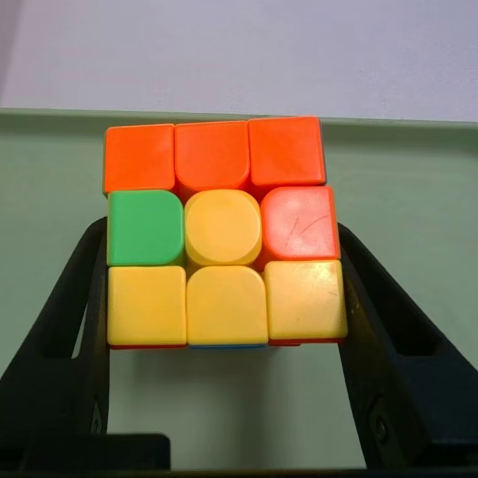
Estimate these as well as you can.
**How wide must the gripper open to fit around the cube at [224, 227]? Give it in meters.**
My estimate is 0.019 meters.

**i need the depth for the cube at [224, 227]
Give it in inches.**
The depth is 4.2 inches.

